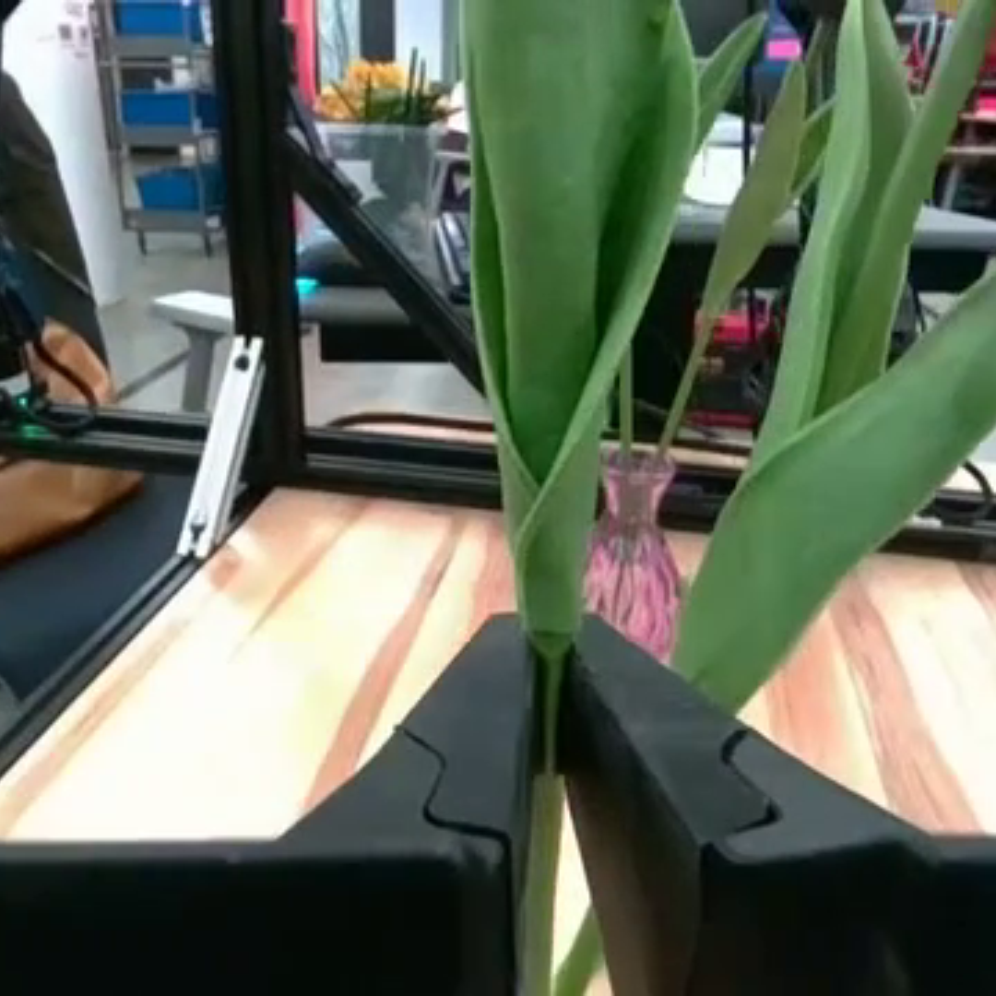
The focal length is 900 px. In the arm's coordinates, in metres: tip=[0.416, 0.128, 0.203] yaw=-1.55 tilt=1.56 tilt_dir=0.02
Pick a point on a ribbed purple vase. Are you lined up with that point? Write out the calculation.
Ribbed purple vase: pixel (629, 576)
Spot straight below the gripper: below the image
Offset right in the image ≈ 0.069 m
Offset up in the image ≈ 0.287 m
Image right, in the arm's axes = (cos(yaw), sin(yaw)) = (cos(-1.55), sin(-1.55)) = (0.021, -1.000)
Image up, in the arm's axes = (-sin(yaw), cos(yaw)) = (1.000, 0.021)
Move = offset right × image right + offset up × image up = 0.069 × (0.021, -1.000) + 0.287 × (1.000, 0.021) = (0.288, -0.063) m
Target = tip + move = (0.416, 0.128) + (0.288, -0.063) = (0.704, 0.065) m
Distance to move = √(0.288² + (-0.063)²) = 0.295 m
Lined up (within 0.02 m)? 0.295 ≥ 0.02, so no
